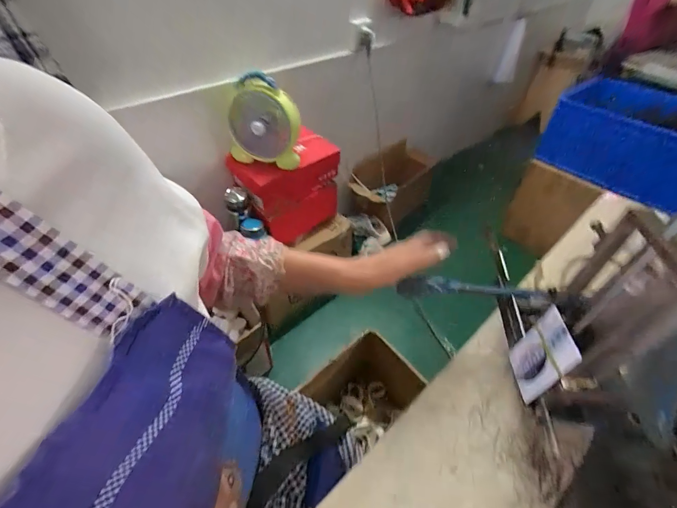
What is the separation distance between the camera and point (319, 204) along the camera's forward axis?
1095mm

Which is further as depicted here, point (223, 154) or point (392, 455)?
point (223, 154)

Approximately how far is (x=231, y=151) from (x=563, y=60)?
189.9 centimetres

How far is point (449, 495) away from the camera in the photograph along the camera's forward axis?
0.329m

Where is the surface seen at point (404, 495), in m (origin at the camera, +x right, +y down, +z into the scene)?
(0.068, 0.247, 0.333)

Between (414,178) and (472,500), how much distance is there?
1310mm

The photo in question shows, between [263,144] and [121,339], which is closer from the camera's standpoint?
[121,339]

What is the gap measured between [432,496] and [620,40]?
2275mm

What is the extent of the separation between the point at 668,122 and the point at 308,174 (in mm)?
1155

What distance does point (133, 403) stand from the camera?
0.556ft

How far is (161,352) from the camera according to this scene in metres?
0.183

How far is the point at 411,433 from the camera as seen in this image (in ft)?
1.204

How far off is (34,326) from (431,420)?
0.375 meters

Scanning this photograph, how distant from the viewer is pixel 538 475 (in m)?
0.341

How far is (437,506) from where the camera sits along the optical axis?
1.060 feet

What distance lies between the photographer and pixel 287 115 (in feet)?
3.104

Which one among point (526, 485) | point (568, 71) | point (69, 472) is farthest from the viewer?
point (568, 71)

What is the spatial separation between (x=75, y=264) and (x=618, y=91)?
4.651 feet

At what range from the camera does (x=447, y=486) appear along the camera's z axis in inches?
13.15

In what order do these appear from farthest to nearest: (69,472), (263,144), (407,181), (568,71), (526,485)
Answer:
(568,71) → (407,181) → (263,144) → (526,485) → (69,472)

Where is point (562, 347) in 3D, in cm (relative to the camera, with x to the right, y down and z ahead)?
(19.4, 8.1, 27.9)

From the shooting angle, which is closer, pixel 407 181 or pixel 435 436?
pixel 435 436

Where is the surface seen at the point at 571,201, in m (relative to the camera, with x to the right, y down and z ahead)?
(0.889, -0.202, 1.238)
